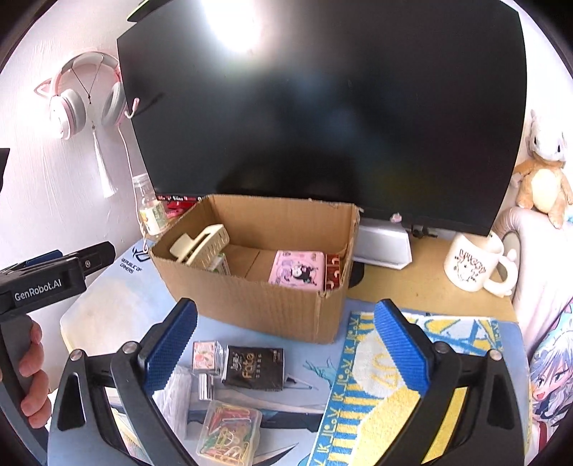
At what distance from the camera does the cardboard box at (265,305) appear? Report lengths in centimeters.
The depth is 20.1 centimeters.

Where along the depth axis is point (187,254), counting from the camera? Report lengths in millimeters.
I'd say 278 millimeters.

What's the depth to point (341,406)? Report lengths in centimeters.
That's 17.1 centimeters.

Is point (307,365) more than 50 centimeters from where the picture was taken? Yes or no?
no

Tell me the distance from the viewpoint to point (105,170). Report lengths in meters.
Estimated at 0.334 meters.

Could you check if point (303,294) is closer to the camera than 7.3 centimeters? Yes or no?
no

